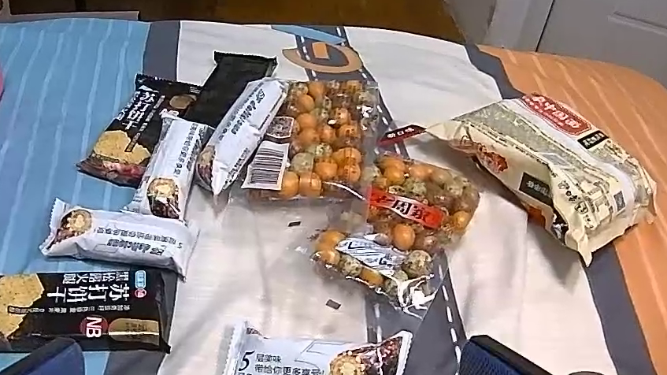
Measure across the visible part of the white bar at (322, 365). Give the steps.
Actual size ~ 9.7 cm
Edges: (225, 357), (403, 373)
Size in pixels = sqrt((403 - 225)**2 + (373 - 357)**2) = 179 px
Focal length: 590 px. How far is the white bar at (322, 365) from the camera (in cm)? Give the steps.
Distance = focal length * actual size / size in pixels = 590 * 9.7 / 179 = 32.0 cm
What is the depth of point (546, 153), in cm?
39.8
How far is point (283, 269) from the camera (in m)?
0.379
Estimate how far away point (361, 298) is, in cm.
36.1
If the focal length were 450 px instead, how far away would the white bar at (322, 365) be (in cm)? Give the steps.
Distance = focal length * actual size / size in pixels = 450 * 9.7 / 179 = 24.4 cm
